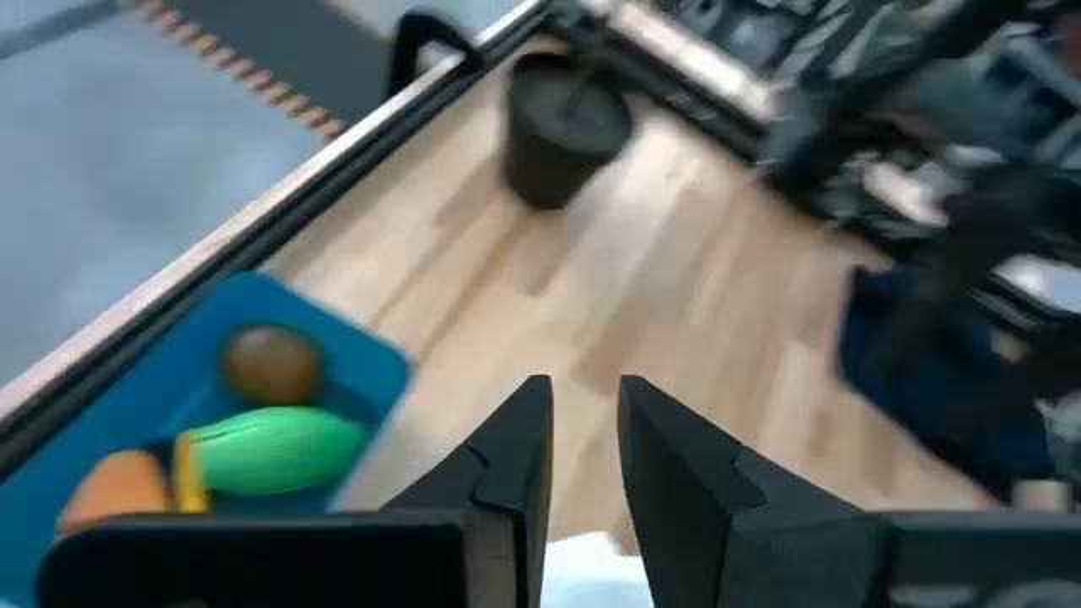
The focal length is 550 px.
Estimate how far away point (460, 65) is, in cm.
55.5
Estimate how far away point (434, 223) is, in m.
0.471
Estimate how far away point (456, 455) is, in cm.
7.2
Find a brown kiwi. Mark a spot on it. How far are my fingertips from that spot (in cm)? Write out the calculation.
Where the fingertips would meet: at (594, 404), depth ≈ 11.0 cm
Brown kiwi: at (272, 360), depth ≈ 32.6 cm
Forward = object depth − fingertip depth = 32.6 − 11.0 = 21.6 cm
Right of the fingertips ≈ -17.2 cm
Down from the fingertips ≈ 1.2 cm
Straight-line distance = √(forward² + right² + down²) = √(21.6² + (-17.2)² + 1.2²) = 27.6 cm
